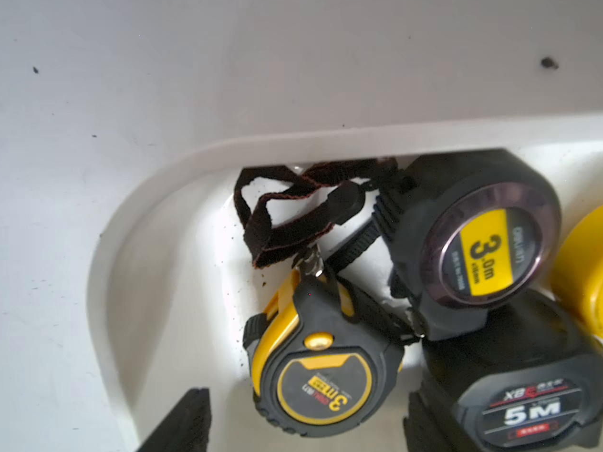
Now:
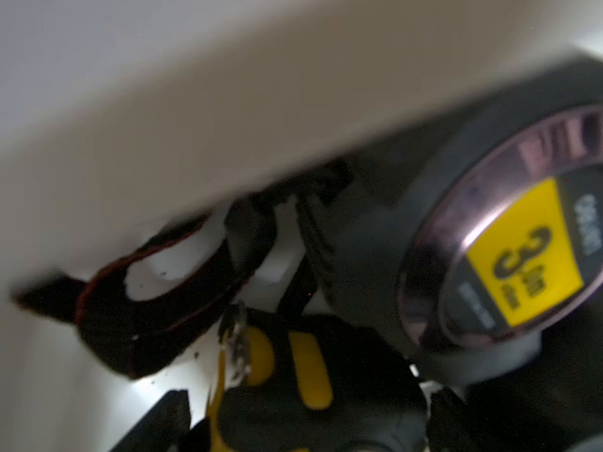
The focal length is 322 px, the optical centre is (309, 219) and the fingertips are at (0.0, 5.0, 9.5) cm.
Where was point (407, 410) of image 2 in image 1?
[392, 346]
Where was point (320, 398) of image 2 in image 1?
[348, 310]
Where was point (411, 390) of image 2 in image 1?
[397, 337]
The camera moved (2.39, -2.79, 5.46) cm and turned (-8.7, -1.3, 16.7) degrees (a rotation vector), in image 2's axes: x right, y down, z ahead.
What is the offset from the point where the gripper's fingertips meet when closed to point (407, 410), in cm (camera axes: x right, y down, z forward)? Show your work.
In image 1: (392, 346)
Lens distortion: small
With the camera's turn undone = (392, 346) rotated by (8.7, 1.3, -16.7) degrees = (421, 265)
Parallax in y = 265 - 410 = -145 px
Pixels from centre = 265 - 219 = 46 px
Depth = (focal length × move down - pixels from centre × move ahead) / parallax = (322 × (-2.79) - 46 × 5.46) / (-145) = (-898.38 - 251.16) / (-145) = -1149.54 / (-145) = 7.9 cm
Right of the camera ≈ 2.4 cm
Down from the camera ≈ 4.4 cm
Offset = (right, down, depth) - fingertips = (2.4, 4.4, 7.9) - (0.0, 5.0, 9.5) = (2.4, -0.6, -1.6) cm
Would closing now pinch that exact spot? maybe
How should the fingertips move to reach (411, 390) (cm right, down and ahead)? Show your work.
In image 1: (397, 337)
Lens distortion: small
With the camera's turn undone = (397, 337) rotated by (8.7, 1.3, -16.7) degrees = (424, 255)
Parallax in y = 255 - 390 = -135 px
Pixels from centre = 255 - 219 = 36 px
Depth = (focal length × move down - pixels from centre × move ahead) / parallax = (322 × (-2.79) - 36 × 5.46) / (-135) = (-898.38 - 196.56) / (-135) = -1094.94 / (-135) = 8.1 cm
Right of the camera ≈ 2.6 cm
Down from the camera ≈ 4.1 cm
Offset = (right, down, depth) - fingertips = (2.6, 4.1, 8.1) - (0.0, 5.0, 9.5) = (2.6, -0.9, -1.4) cm
Would closing now pinch that exact spot? maybe
